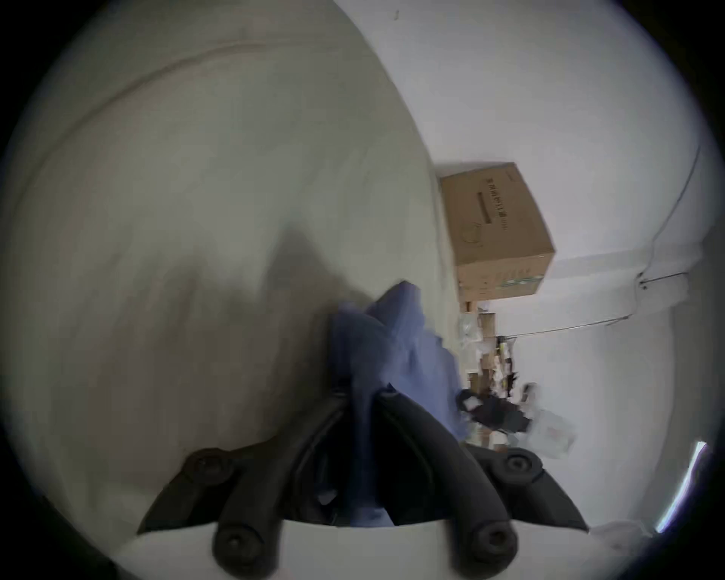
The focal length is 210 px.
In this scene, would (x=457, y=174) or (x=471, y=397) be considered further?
(x=457, y=174)

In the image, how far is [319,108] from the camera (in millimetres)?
145

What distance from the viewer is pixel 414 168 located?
0.45 m

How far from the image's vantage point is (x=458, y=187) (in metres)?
1.03

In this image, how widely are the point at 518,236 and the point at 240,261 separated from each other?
1.05 meters

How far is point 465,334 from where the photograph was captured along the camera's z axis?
87.8 cm

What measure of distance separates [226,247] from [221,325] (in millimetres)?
33

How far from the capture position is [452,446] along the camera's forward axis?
0.175 feet

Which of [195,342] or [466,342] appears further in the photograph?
[466,342]

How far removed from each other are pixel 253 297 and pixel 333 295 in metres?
0.06

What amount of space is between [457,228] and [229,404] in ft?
3.54

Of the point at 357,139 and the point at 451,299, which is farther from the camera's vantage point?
the point at 451,299

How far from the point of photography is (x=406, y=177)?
361 millimetres

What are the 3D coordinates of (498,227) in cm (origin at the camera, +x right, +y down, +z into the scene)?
(63.1, -29.4, 84.5)

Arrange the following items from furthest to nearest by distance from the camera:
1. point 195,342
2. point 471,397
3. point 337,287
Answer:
point 471,397, point 337,287, point 195,342

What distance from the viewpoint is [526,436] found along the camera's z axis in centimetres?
18.8

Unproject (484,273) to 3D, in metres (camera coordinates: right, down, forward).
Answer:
(0.581, -0.085, 0.923)

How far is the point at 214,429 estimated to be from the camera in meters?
0.06

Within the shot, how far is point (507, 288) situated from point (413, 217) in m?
0.99

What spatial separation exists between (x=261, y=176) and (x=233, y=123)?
3.7 centimetres

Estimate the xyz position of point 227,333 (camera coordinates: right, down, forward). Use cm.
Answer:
(-5.6, 1.8, 7.7)

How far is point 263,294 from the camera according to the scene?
96 millimetres

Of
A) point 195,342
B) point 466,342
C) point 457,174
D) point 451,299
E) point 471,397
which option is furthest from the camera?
point 457,174
